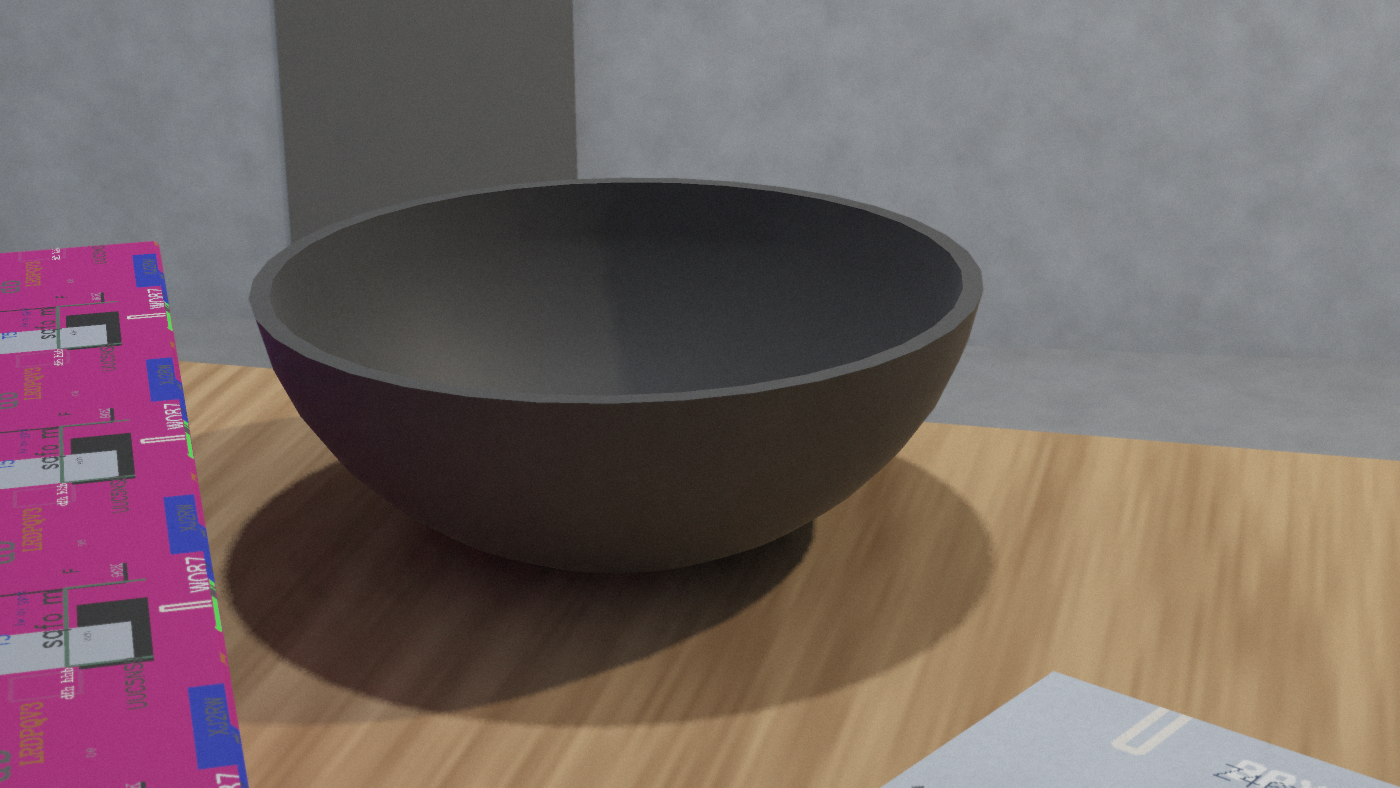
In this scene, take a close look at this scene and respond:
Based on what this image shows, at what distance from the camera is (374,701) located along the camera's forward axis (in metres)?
0.32

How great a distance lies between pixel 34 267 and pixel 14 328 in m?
0.03

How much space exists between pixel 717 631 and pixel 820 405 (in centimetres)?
3.7

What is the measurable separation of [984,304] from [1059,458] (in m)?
2.37

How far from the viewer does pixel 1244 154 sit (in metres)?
2.65

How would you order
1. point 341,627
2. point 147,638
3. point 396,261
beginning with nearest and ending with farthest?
point 147,638, point 341,627, point 396,261

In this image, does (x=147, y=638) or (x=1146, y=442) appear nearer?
(x=147, y=638)

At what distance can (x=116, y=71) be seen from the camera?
2794 mm

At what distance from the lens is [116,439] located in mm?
310

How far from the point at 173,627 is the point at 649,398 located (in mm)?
78

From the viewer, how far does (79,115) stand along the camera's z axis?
111.01 inches

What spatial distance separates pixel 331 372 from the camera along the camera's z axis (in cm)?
32.6

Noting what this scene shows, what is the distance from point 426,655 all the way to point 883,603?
0.07 m

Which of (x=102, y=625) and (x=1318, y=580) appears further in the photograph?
(x=1318, y=580)

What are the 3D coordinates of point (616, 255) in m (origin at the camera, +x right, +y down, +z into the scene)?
(-0.014, -0.024, 0.412)

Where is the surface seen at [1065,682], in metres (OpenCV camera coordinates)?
(0.038, 0.030, 0.247)

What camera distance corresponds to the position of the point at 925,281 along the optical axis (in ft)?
1.24

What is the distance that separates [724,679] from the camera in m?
0.32

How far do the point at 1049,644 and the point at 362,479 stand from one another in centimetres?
10.0

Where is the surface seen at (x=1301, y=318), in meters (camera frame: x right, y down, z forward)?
(0.676, -0.085, 2.704)

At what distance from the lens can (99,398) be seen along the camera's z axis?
324mm

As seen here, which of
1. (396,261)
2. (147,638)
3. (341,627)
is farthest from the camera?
(396,261)

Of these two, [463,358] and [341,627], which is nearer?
[341,627]
